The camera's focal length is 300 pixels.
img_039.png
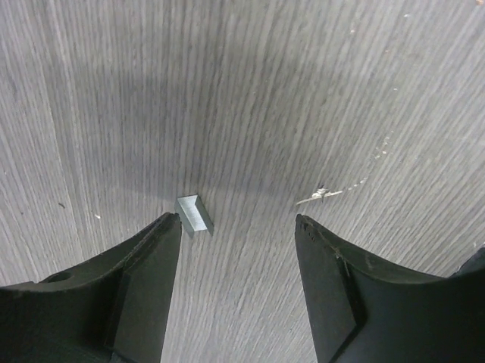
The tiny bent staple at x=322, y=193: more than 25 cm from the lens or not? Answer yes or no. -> No.
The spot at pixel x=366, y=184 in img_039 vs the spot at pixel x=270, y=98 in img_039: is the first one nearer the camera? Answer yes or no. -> No.
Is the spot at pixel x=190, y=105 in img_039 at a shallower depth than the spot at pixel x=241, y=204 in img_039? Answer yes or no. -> Yes.
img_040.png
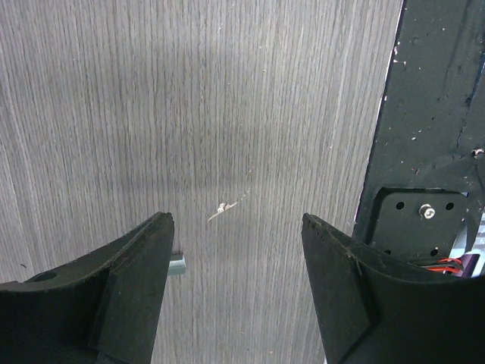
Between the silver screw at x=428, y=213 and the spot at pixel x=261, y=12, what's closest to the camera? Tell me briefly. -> the spot at pixel x=261, y=12
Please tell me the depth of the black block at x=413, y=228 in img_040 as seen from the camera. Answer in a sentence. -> I'd estimate 22.8 cm.
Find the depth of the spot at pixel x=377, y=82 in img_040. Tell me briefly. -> 18.8 cm from the camera.
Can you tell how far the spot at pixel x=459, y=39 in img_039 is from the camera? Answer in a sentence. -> The spot at pixel x=459, y=39 in img_039 sits about 10.4 cm away.
